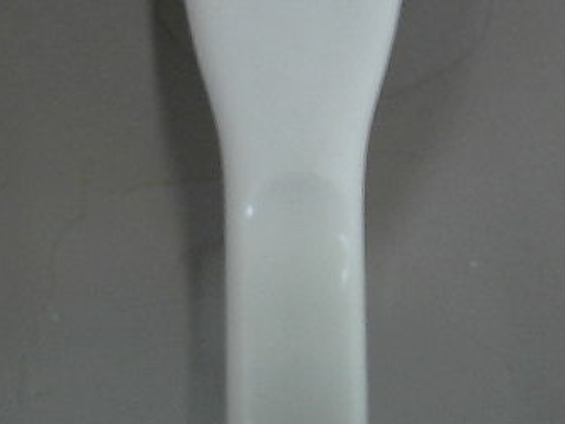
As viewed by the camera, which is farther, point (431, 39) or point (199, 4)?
point (431, 39)

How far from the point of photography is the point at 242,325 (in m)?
0.134

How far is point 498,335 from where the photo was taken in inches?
8.55

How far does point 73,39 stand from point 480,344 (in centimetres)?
13.3

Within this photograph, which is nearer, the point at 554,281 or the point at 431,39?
the point at 431,39

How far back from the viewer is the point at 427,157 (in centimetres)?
19.6

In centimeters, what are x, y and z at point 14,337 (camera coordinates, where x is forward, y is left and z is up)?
(20.0, 6.9, -3.2)

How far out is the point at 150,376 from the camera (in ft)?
0.687

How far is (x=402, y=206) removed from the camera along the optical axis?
200 millimetres

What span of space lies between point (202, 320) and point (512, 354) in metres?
0.085

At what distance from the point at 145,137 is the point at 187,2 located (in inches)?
2.24

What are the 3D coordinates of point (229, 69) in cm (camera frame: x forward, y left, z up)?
(13.2, 0.9, 2.4)

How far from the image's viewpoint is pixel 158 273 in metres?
0.199

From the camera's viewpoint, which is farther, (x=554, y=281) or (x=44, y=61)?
(x=554, y=281)

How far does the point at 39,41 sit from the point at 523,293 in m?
0.140

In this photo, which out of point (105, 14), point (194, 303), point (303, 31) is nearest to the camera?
point (303, 31)

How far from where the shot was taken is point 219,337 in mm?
208

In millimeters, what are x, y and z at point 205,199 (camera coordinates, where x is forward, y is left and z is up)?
(193, 19, 3)

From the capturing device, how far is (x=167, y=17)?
17.6 centimetres

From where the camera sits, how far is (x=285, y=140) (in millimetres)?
132

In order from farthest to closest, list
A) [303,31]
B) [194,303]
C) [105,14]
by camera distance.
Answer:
[194,303]
[105,14]
[303,31]

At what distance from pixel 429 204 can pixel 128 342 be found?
8.6cm
